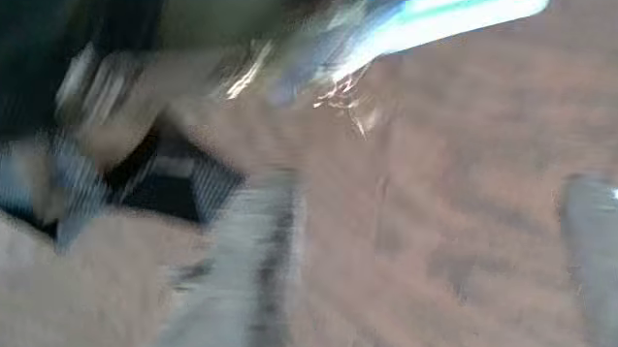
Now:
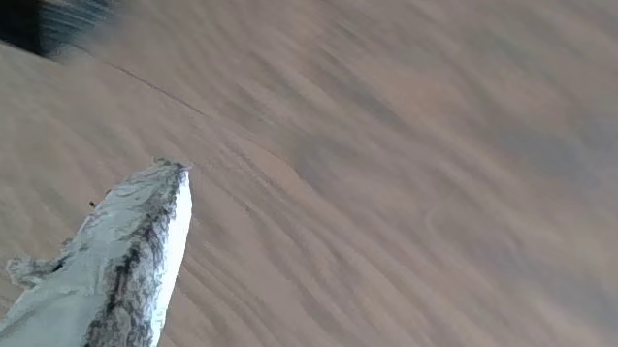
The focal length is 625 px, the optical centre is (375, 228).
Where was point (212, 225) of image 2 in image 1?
[381, 345]
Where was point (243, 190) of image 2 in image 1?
[402, 312]
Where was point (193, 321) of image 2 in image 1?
out of view
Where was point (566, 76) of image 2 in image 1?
out of view
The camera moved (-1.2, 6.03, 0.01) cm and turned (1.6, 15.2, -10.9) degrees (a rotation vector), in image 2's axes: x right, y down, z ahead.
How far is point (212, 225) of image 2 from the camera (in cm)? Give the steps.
In image 1: (381, 345)
Lens distortion: small
Without the rotation = (381, 345) rotated by (-1.6, -15.2, 10.9) degrees = (187, 351)
Shift in y = 351 − 225 = 126 px
Pixels from centre = 351 − 228 = 123 px
Depth = (focal length × move down − pixels from centre × move ahead) / shift = (625 × 6.03 − 123 × 0.01) / 126 = (3768.75 − 1.23) / 126 = 3767.52 / 126 = 29.9 cm
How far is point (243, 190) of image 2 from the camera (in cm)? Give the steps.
In image 1: (402, 312)
Lens distortion: small
Without the rotation = (402, 312) rotated by (-1.6, -15.2, 10.9) degrees = (216, 320)
Shift in y = 320 − 190 = 130 px
Pixels from centre = 320 − 228 = 92 px
Depth = (focal length × move down − pixels from centre × move ahead) / shift = (625 × 6.03 − 92 × 0.01) / 130 = (3768.75 − 0.92) / 130 = 3767.83 / 130 = 29.0 cm
